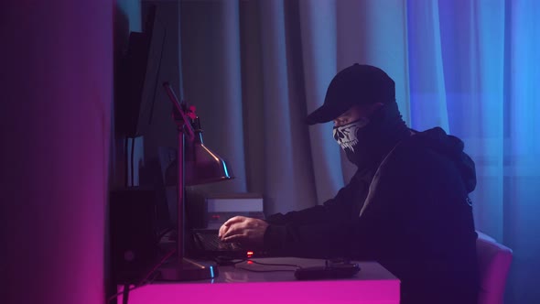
> Find the distance between the computer monitor and the camera. Tell me briefly.
2.50 m from the camera.
> Looking at this photo, what's the depth of the laptop? Tell me briefly.
Close to 2.69 m.
> the black baseball cap vs the desk lamp, which is further away
Tell me briefly.
The black baseball cap is farther.
> Tell me the distance from the camera to pixel (227, 6). Tell me briefly.
The depth is 3.92 m.
> Distance of pixel (480, 256) from camera < 2 m? Return a boolean.
False
> is the camera less than 1.7 m away from pixel (346, 100)
Return a boolean.
False
> Please tell me the depth of pixel (380, 209) as seen from the camera. Tell me briefly.
The depth is 2.64 m.
